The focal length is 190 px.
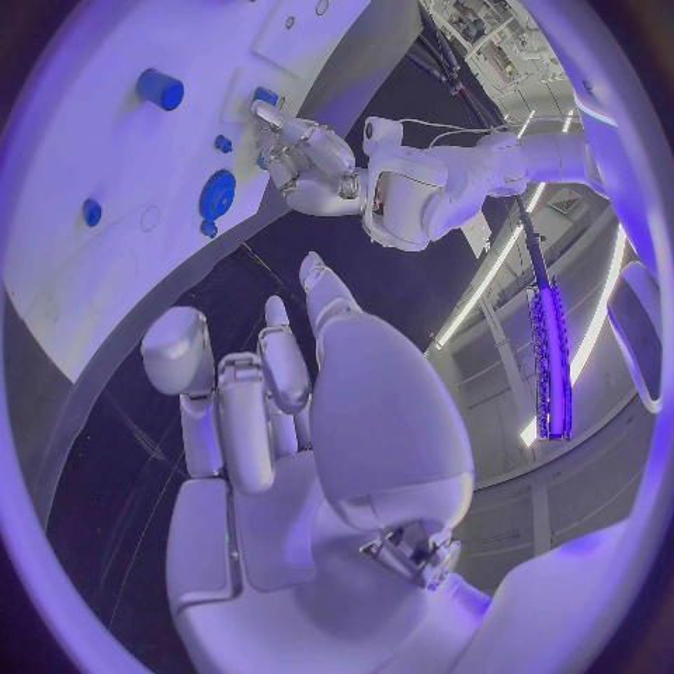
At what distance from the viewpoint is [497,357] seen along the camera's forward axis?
214.6cm

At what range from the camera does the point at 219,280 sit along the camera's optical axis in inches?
30.97

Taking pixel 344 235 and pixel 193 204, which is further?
pixel 344 235

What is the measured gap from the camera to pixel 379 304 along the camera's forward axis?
1.079 m

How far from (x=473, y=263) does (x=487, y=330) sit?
2.031 metres

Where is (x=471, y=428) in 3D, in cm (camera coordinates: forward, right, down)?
(233.2, 218.7, 114.5)

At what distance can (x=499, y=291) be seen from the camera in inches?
91.88

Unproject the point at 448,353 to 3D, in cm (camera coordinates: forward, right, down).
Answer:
(265.5, 187.4, 20.3)

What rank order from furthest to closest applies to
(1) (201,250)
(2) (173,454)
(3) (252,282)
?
(3) (252,282), (2) (173,454), (1) (201,250)

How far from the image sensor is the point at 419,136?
0.659 meters

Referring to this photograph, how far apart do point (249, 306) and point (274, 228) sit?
37.0 cm

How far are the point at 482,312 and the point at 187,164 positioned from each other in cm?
339.8

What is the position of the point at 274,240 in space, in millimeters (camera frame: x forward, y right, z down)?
(968, -308, -427)

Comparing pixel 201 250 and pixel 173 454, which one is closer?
pixel 201 250

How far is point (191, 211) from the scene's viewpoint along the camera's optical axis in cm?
18.0

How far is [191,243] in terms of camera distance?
0.715ft

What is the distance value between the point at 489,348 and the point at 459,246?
2199mm

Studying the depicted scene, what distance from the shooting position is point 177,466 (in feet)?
1.610

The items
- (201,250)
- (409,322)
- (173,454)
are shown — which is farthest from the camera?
(409,322)

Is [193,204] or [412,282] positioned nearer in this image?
[193,204]

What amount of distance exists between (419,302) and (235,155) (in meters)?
1.110

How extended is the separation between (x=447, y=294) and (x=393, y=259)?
1.339 feet

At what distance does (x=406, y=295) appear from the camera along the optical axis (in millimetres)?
1063
